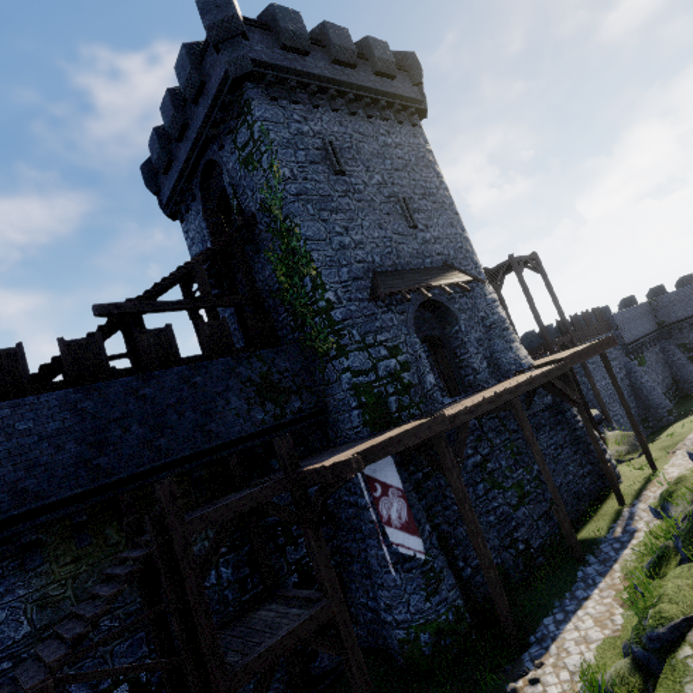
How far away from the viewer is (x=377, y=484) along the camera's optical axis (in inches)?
442

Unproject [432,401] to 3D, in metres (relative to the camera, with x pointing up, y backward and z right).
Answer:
(-1.98, -16.63, 3.20)

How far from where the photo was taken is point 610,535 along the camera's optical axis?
49.9 feet

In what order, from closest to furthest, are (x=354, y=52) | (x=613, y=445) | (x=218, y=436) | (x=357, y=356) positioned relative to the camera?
(x=218, y=436) → (x=357, y=356) → (x=354, y=52) → (x=613, y=445)

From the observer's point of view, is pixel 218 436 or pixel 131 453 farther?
pixel 218 436

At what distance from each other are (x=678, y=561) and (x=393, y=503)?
6347mm

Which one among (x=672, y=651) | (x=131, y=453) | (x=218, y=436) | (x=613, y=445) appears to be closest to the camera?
(x=672, y=651)

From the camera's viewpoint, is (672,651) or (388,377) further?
(388,377)

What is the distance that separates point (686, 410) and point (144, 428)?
37.5 m

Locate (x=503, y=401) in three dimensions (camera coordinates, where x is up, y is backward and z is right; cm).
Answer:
(-175, -1455, 511)

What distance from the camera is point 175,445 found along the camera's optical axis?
1312cm

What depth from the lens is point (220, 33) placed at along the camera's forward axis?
16261mm

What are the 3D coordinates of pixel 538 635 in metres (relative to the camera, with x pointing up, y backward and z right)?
(-7.36, -11.70, 4.93)

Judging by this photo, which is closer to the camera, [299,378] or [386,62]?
[299,378]

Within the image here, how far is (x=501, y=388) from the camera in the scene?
15358 mm

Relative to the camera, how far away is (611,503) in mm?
17451

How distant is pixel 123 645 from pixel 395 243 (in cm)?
1534

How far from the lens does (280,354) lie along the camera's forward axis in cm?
1624

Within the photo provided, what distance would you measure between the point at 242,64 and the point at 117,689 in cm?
1912

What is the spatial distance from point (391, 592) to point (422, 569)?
106 cm

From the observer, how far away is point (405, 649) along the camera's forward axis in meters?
12.5

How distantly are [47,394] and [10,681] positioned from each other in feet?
19.8

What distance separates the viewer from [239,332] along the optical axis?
21022 millimetres
